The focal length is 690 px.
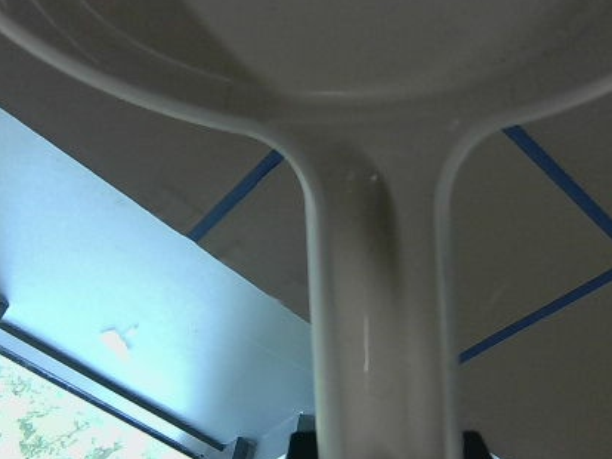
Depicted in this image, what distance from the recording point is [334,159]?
0.475ft

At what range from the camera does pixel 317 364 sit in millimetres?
140

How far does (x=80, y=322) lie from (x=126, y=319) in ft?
0.47

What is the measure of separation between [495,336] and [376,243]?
1.554 ft

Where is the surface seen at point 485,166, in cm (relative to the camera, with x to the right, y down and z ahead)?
(12.3, -4.3, 46.7)

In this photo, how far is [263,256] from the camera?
0.55 meters

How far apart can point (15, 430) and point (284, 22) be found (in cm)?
223.5

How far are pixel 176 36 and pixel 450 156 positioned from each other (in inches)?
3.32

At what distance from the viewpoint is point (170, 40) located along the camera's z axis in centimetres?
18.5

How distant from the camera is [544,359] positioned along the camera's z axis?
0.59 metres

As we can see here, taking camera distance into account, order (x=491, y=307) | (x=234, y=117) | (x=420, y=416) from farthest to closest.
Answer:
(x=491, y=307), (x=234, y=117), (x=420, y=416)

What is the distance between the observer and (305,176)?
0.15 meters

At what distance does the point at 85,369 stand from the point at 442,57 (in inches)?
86.18

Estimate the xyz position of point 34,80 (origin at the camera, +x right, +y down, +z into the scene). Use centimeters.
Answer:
(-18.2, -10.0, 47.2)

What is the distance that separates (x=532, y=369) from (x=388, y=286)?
51.2 centimetres

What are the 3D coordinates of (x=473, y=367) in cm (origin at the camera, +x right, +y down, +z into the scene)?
(15.0, 12.4, 61.2)

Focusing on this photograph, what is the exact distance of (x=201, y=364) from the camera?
6.944 ft

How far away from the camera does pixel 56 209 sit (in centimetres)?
173.2

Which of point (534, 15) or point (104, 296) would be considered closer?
point (534, 15)

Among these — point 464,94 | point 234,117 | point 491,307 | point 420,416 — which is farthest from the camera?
point 491,307

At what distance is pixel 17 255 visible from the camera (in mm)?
1869

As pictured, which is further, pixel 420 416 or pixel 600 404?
pixel 600 404

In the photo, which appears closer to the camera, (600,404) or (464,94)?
(464,94)
